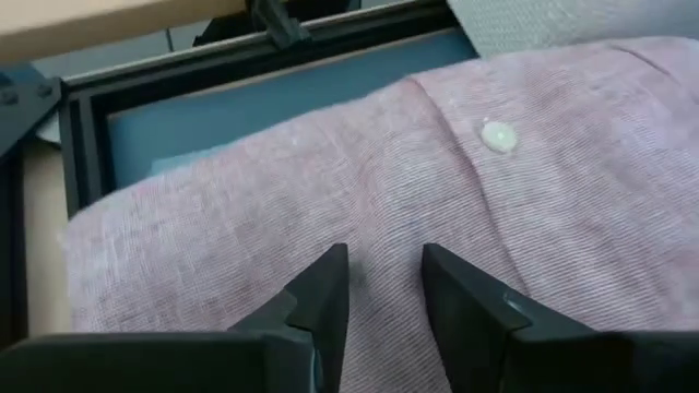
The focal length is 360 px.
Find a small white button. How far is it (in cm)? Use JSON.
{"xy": [497, 138], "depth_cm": 12.8}
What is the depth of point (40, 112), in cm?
22.2
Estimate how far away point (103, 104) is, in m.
0.24
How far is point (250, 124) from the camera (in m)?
0.25
